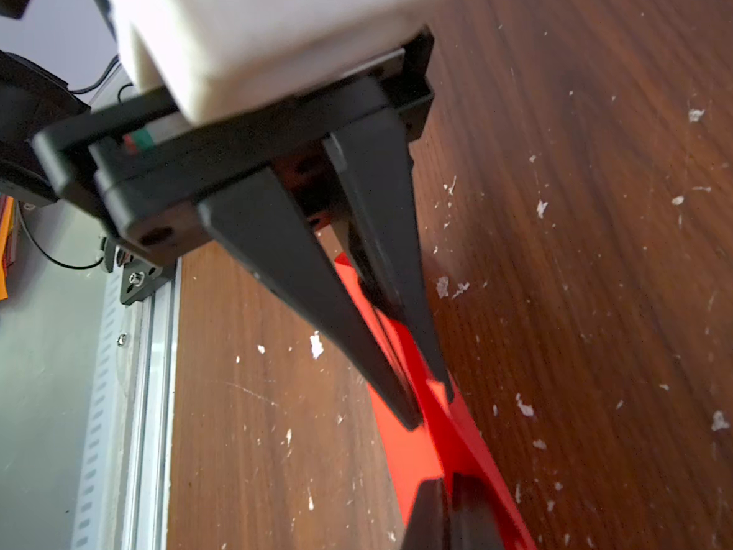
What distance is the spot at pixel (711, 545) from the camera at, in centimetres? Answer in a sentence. In camera coordinates, the spot at pixel (711, 545) has a depth of 11.0 cm.
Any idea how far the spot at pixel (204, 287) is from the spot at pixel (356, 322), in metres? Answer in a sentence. The spot at pixel (356, 322) lies at a distance from the spot at pixel (204, 287) of about 0.251 m.
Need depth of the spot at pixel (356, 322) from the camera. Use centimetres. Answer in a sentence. The spot at pixel (356, 322) lies at roughly 11.5 cm from the camera.
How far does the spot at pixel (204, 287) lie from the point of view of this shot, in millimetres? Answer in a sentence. The camera is separated from the spot at pixel (204, 287) by 338 mm.
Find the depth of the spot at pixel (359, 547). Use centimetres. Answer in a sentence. From the viewpoint of this photo, the spot at pixel (359, 547) is 19.0 cm away.
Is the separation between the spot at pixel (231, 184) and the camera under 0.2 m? Yes
